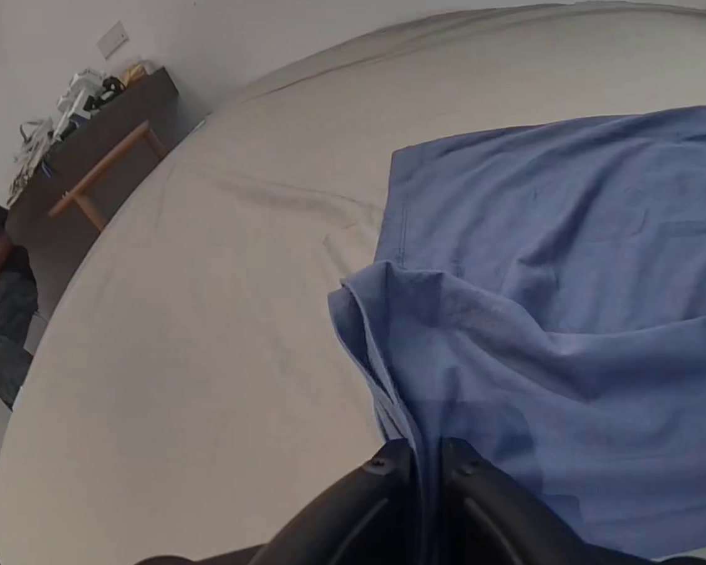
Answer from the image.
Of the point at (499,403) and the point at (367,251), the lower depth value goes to the point at (499,403).
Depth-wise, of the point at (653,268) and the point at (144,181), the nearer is the point at (653,268).
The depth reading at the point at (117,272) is 507 mm.
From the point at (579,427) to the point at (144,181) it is 1007 mm.
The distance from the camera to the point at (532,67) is 440 mm.
